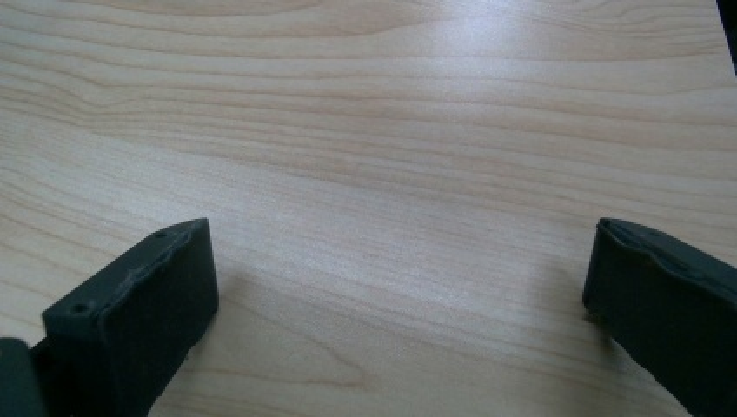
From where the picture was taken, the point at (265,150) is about 12 centimetres away.
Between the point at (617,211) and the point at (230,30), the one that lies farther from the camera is the point at (230,30).
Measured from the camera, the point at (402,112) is 13 centimetres away.
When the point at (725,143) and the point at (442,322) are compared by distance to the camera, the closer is the point at (442,322).
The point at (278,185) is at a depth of 11 centimetres.
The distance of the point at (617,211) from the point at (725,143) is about 5 centimetres.
